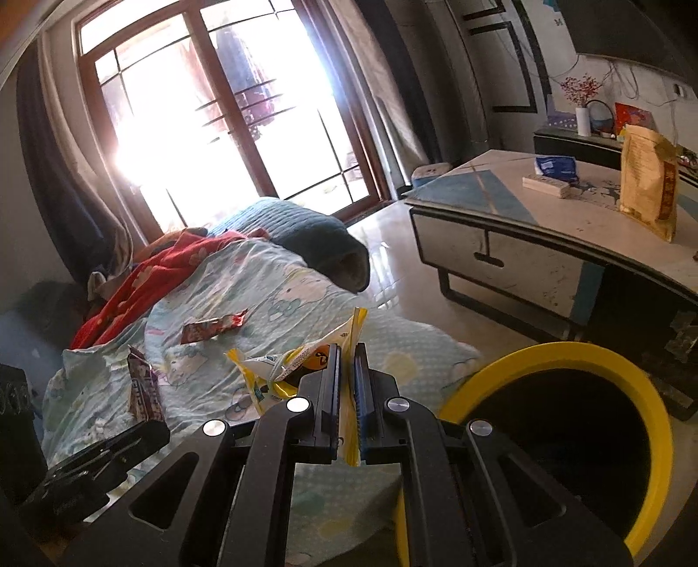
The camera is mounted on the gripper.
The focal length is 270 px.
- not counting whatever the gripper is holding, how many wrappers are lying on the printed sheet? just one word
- two
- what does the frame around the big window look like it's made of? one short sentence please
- it looks like it's made of brown wood.
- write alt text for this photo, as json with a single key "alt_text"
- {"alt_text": "a black robot gripper holding a crinkled wrapper over a cartoon-print sheet, with a yellow-rimmed bin beside it and a bright window behind"}
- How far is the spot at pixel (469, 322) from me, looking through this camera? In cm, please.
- 92.1 centimeters
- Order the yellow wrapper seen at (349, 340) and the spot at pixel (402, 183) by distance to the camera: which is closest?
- The yellow wrapper seen at (349, 340)
